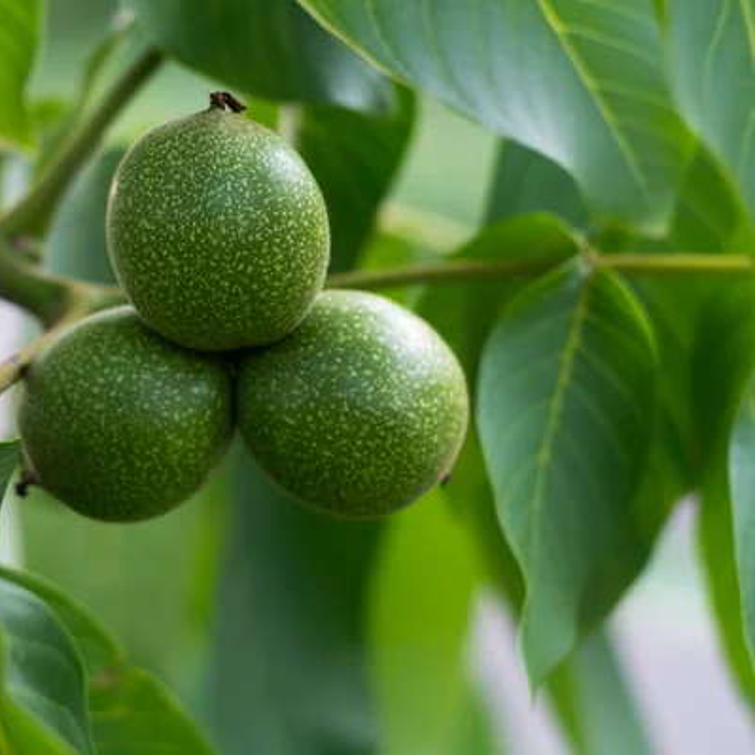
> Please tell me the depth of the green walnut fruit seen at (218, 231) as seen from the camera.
44 centimetres
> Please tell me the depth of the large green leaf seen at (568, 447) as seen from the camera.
48 centimetres
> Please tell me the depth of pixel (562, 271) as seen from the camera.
49 centimetres
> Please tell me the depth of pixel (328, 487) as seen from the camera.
46 centimetres
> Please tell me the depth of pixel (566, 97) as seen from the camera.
46 centimetres
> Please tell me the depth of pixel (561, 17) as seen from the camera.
45 centimetres
